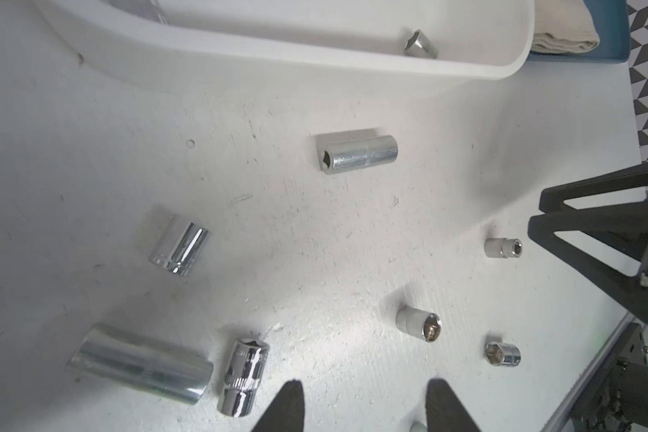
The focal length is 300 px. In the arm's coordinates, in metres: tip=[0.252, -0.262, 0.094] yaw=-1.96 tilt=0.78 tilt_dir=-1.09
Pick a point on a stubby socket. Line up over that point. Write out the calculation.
Stubby socket: at (243, 376)
Where the gripper would land: (269, 328)
Offset right in the picture ~ -0.016 m
Offset up in the picture ~ -0.015 m
Picture right, in the arm's axes = (cos(yaw), sin(yaw)) = (cos(-1.96), sin(-1.96)) = (-0.379, -0.925)
Picture up, in the arm's axes = (-sin(yaw), cos(yaw)) = (0.925, -0.379)
Move = offset right * picture right + offset up * picture up = -0.016 * (-0.379, -0.925) + (-0.015) * (0.925, -0.379) = (-0.008, 0.020) m
New position = tip + move = (0.252, -0.262) + (-0.008, 0.020) = (0.244, -0.242) m
Length of the move = sqrt((-0.008)**2 + 0.020**2) = 0.022 m
Already lined up (within 0.02 m)? 0.022 >= 0.02, so no
